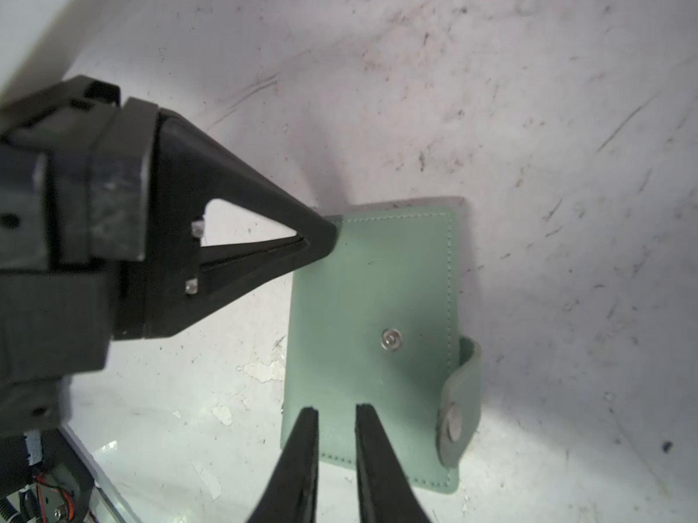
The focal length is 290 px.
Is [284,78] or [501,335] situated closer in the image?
[501,335]

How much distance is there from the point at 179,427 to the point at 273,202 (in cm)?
18.2

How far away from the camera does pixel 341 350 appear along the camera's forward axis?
0.13 meters

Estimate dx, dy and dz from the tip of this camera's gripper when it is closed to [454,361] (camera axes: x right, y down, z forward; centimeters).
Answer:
(4.4, -1.3, 1.9)

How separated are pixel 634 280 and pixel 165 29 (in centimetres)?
29.0

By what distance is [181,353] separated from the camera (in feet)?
0.65

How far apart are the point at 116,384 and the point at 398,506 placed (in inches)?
10.56

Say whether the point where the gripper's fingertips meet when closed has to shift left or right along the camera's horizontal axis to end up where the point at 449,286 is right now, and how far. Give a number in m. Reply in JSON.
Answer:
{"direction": "right", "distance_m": 0.044}

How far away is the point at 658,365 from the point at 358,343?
3.99 inches

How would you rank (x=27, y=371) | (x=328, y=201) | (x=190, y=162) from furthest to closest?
1. (x=328, y=201)
2. (x=190, y=162)
3. (x=27, y=371)

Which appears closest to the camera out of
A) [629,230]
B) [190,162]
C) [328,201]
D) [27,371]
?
[27,371]

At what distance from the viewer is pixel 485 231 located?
121 millimetres

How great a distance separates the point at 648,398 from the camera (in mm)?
105

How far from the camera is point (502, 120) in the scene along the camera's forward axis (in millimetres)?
117

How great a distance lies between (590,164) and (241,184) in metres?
0.12

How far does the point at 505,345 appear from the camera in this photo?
0.12 m

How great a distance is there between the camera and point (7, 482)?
255mm

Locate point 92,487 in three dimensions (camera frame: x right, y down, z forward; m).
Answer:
(-0.229, 0.188, 0.253)

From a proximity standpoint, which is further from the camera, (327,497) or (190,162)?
(327,497)

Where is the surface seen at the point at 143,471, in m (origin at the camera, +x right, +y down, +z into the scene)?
(-0.158, 0.150, 0.219)

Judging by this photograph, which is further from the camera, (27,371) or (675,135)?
(675,135)

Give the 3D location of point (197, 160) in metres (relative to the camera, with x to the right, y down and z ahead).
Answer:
(-0.045, -0.028, 0.085)

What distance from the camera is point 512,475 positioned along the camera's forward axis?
12.1 centimetres

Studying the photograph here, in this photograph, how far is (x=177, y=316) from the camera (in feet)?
0.33

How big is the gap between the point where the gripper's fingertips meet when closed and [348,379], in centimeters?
3.3

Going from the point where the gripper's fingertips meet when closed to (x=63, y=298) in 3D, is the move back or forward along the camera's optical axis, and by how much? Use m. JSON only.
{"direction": "back", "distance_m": 0.035}

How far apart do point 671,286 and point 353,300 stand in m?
0.11
